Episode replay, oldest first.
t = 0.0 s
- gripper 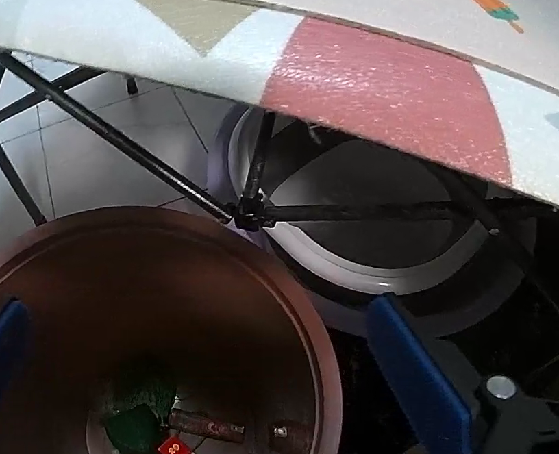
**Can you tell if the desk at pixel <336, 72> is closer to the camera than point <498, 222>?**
yes

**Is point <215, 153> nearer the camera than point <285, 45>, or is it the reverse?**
point <285, 45>

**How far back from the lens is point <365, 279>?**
409mm

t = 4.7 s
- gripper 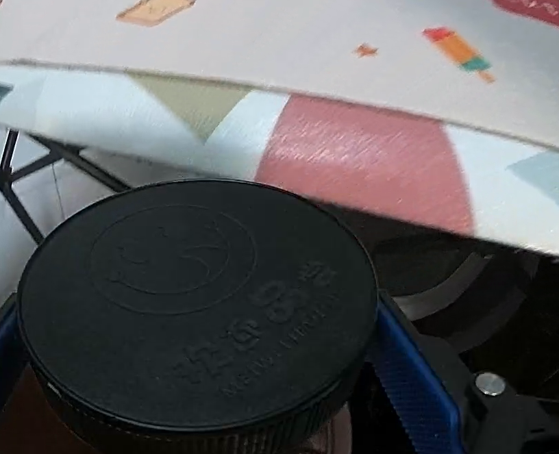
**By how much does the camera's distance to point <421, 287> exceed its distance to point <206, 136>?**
284mm

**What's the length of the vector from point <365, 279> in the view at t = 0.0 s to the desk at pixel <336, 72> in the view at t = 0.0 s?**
303mm

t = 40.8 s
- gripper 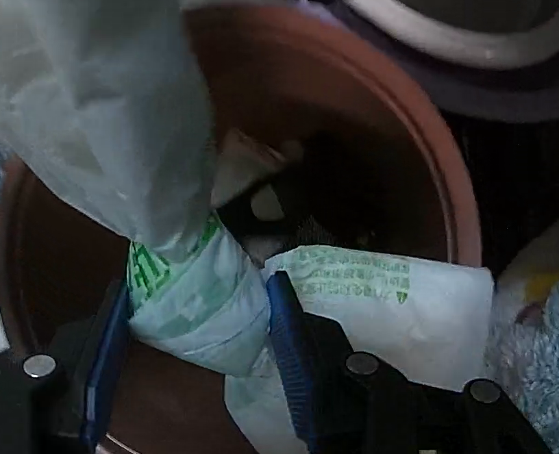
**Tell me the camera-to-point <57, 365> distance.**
77mm

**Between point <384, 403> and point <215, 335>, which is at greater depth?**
point <215, 335>

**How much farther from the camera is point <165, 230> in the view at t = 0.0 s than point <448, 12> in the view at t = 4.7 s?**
48mm

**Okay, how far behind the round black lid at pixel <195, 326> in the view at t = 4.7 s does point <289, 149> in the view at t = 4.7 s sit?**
72mm

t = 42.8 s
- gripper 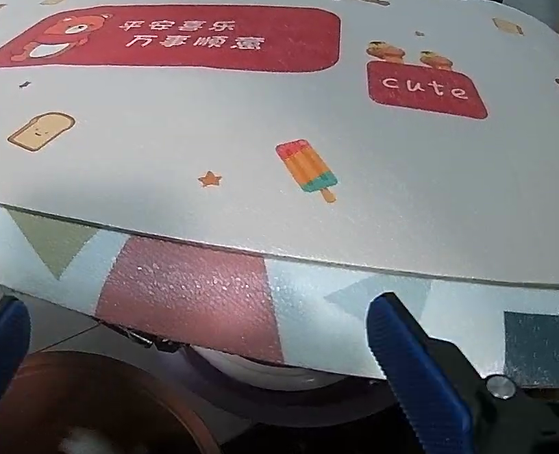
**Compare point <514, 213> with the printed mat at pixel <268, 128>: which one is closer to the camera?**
point <514, 213>

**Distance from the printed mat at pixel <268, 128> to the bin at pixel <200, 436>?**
218mm

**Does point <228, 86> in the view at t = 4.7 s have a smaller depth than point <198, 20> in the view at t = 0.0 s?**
no

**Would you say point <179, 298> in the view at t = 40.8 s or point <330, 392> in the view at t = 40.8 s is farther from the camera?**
point <179, 298> in the view at t = 40.8 s

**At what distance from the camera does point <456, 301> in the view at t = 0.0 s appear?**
429mm

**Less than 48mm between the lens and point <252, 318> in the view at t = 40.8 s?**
no

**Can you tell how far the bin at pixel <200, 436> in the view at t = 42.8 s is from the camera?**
274mm

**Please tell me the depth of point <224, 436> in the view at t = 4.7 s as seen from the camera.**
73mm

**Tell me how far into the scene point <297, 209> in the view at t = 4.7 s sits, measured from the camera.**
124mm

